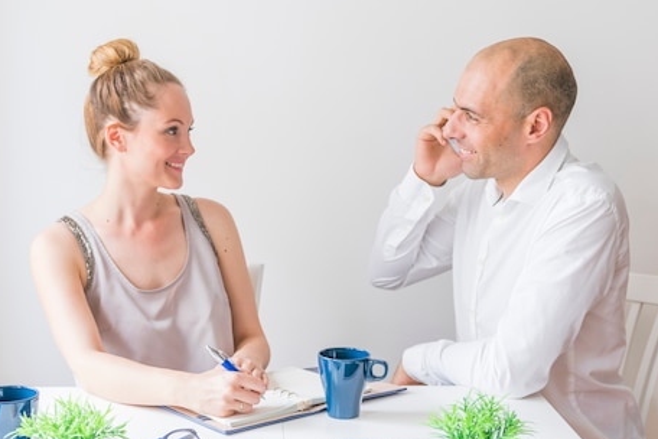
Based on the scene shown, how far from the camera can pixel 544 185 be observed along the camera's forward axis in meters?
2.05

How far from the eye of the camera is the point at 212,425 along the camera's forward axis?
4.84 feet

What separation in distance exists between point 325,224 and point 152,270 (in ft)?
2.05

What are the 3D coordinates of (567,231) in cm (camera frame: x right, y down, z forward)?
(44, 2, 190)

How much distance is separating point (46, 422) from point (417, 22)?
1530 millimetres

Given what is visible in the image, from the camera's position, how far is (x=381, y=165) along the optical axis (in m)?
2.45

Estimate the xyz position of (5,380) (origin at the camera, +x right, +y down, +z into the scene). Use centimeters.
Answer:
(-76, 38, 243)

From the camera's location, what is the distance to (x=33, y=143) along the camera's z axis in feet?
7.72

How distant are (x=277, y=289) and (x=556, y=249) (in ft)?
2.63

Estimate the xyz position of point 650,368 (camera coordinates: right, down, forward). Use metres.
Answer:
(0.69, 0.32, 2.22)

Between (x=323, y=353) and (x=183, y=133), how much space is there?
61cm

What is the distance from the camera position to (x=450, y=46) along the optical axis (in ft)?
7.98

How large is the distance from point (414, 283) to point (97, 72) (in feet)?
3.04

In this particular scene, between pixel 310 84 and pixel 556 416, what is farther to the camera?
pixel 310 84

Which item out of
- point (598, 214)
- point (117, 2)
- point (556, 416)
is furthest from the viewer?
point (117, 2)

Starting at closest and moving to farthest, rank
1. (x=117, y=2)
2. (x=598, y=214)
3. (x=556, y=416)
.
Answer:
(x=556, y=416)
(x=598, y=214)
(x=117, y=2)

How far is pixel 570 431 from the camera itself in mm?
1535

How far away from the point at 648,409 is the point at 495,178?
0.59m

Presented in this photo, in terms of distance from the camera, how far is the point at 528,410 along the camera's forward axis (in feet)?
5.39

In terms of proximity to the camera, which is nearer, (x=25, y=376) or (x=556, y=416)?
(x=556, y=416)

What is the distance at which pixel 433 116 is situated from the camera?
2.45 metres

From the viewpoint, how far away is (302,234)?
8.08ft

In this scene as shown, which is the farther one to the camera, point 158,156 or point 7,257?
point 7,257
